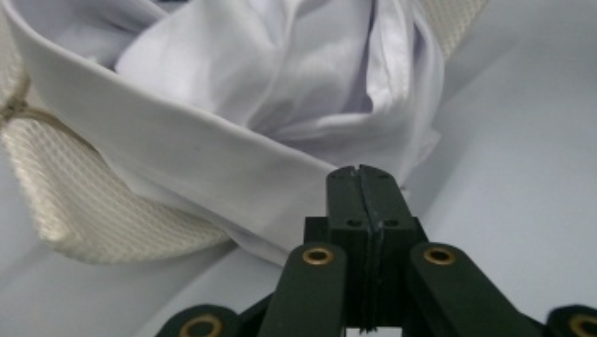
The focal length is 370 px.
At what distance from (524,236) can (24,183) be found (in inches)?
8.11

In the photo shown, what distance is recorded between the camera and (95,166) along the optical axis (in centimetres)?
15.1

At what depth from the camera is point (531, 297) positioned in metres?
0.15

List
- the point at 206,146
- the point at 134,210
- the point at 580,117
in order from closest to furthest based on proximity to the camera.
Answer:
the point at 206,146, the point at 134,210, the point at 580,117

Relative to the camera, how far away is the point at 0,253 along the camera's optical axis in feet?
0.60

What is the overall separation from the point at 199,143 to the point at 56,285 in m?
0.11

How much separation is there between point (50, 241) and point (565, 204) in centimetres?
21.9

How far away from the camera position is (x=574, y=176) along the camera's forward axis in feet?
0.60

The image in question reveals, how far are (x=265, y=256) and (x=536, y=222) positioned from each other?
129 millimetres

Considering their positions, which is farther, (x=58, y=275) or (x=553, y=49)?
(x=553, y=49)

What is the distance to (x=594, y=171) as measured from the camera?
0.18 metres

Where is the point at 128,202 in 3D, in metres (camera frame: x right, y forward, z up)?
(-0.068, 0.151, -0.014)

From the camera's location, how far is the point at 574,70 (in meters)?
0.24

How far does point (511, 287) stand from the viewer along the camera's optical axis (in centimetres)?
15.1

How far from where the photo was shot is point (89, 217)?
139 mm

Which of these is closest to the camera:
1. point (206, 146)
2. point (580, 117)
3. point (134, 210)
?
point (206, 146)

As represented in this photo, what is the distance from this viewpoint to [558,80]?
23.2cm

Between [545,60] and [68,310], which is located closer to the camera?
[68,310]

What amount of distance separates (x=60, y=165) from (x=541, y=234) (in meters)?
0.21

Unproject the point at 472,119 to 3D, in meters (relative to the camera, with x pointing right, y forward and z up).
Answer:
(0.105, 0.216, 0.030)

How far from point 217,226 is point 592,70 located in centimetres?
26.0

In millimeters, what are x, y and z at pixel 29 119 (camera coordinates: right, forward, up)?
(-106, 152, 19)

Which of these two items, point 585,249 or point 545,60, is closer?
point 585,249
